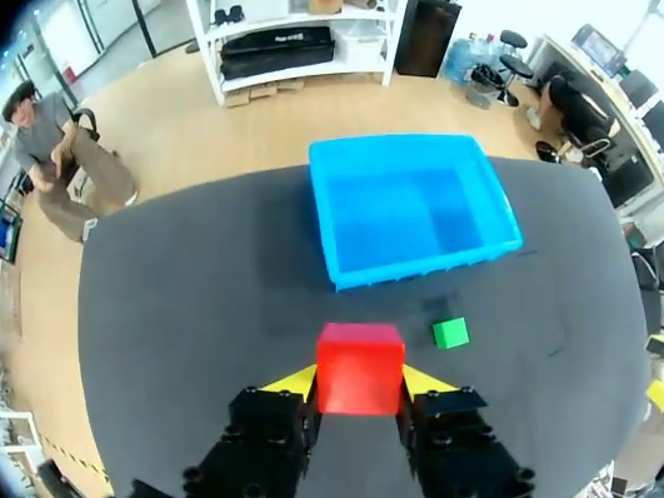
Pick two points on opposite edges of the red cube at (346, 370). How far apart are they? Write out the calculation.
Actual span ≈ 3.3 cm
Opposite edges: (316, 370), (403, 370)
Apparent span = 403 - 316 = 87 px
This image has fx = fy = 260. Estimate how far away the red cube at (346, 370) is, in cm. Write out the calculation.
Depth = focal length × actual span / apparent span = 260 × 3.3 / 87 = 9.9 cm
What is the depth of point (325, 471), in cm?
23.6
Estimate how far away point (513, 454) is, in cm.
25.2
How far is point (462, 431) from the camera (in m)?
0.068
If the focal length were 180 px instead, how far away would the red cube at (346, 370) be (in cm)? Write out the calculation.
Depth = focal length × actual span / apparent span = 180 × 3.3 / 87 = 6.8 cm
